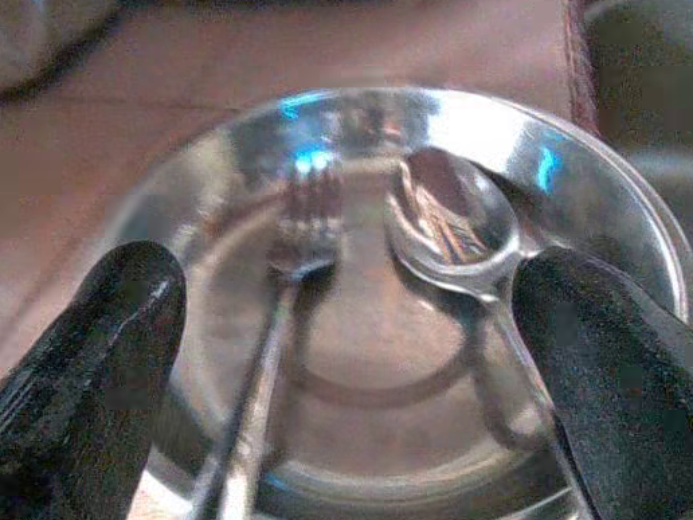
Query: Report the depth value at the steel bowl at [588, 225]. In centimetres, please.
Result: 17.3
Query: depth of the fork at [293, 247]
In centimetres, please.
Result: 17.8
Query: I'd like the distance from the camera to the surface at [247, 324]. In centimetres, please.
Result: 16.4
